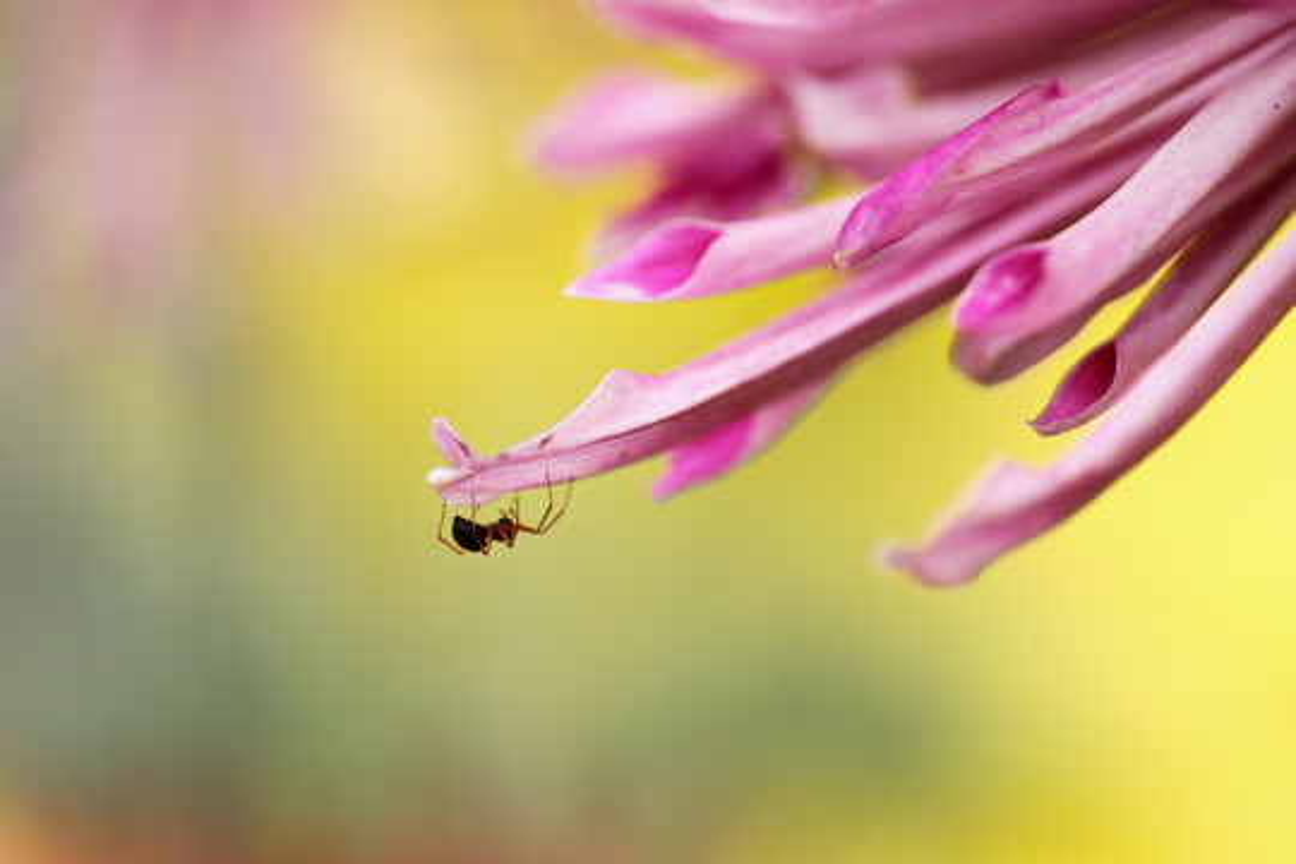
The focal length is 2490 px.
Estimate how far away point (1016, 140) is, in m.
0.101
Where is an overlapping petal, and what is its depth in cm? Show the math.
Pixel: (750, 361)
Edge pixels: (447, 500), (1129, 169)
Span in the image = √((1129 - 447)² + (500 - 169)²) = 758 px
Physical span ≈ 3.2 cm
Depth = focal length × physical span / span in the image = 2490 × 3.2 / 758 = 10.5 cm
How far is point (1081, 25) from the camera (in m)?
0.116
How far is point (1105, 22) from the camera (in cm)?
11.5
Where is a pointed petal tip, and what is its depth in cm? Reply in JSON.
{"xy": [651, 265], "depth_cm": 10.8}
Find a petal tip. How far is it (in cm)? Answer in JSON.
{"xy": [1002, 289], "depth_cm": 10.0}
